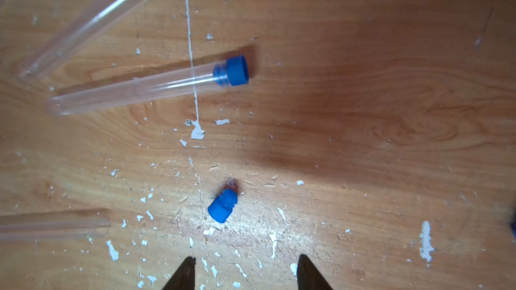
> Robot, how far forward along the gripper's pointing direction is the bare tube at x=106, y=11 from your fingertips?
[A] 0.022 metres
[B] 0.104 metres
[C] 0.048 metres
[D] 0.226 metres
B
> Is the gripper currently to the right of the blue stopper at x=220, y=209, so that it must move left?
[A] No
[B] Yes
B
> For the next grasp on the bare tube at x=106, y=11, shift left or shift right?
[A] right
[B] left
B
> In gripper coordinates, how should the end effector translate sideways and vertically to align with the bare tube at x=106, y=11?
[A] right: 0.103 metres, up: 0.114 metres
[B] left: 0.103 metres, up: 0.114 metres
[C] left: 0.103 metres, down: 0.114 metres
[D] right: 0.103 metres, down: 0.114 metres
B
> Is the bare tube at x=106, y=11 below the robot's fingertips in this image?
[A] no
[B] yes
A
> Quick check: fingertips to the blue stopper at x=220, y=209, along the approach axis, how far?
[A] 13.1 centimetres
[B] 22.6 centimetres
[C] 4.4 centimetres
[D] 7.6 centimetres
C
